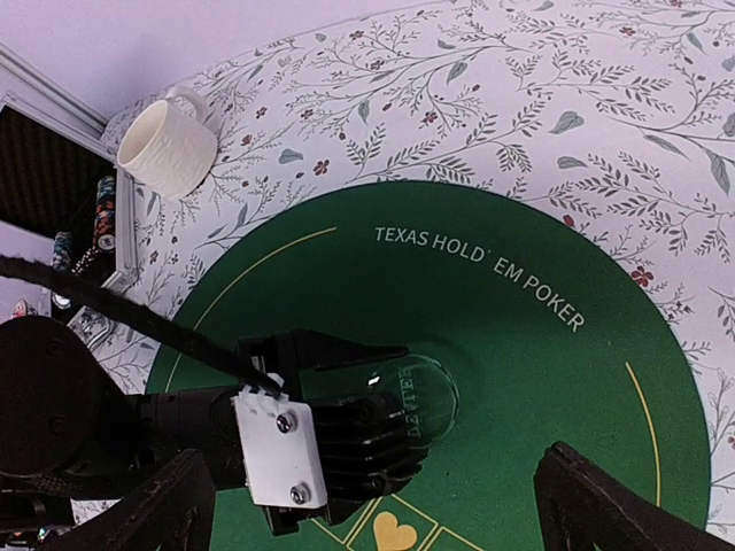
What's the length of the vector from the surface at (573, 286) to the surface at (122, 144)? about 0.477 m
What is the direct line distance between the surface at (72, 336) and the surface at (647, 309)? about 0.290 m
Depth of the surface at (122, 144) from the viewer? about 0.382 m
What's the distance from my viewpoint to the surface at (312, 467)? about 0.113 m
Would you say the surface at (284, 313) is behind the surface at (72, 336), depth-wise, from the camera's view? (Y/N) Y
